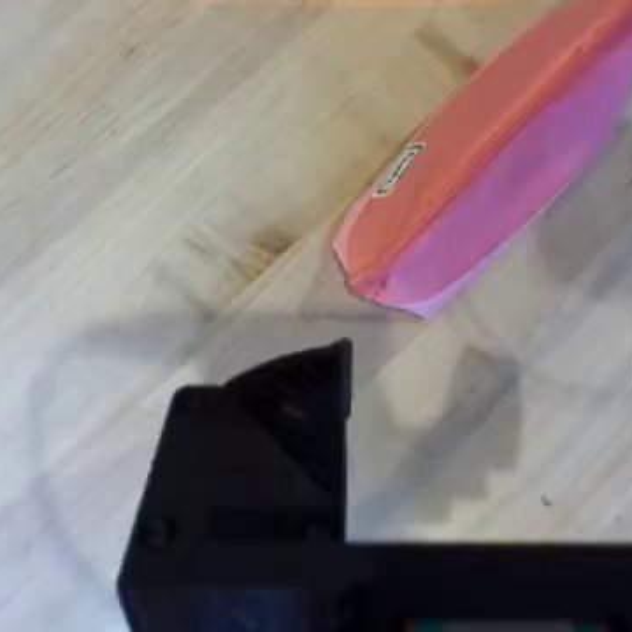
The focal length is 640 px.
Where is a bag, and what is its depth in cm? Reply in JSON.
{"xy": [499, 160], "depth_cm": 30.8}
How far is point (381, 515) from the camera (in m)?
0.38
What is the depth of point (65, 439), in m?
0.35
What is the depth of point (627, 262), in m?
0.42
